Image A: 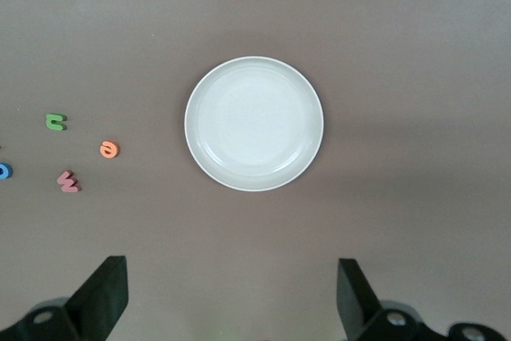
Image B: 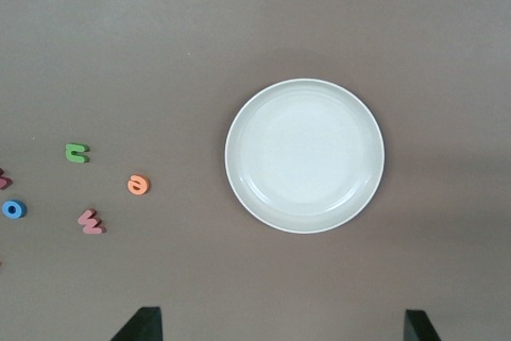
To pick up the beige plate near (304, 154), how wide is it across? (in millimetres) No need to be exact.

201 mm.

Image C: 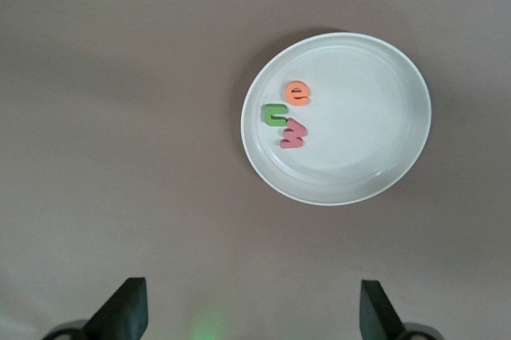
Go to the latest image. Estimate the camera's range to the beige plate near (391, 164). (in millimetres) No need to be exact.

414 mm.

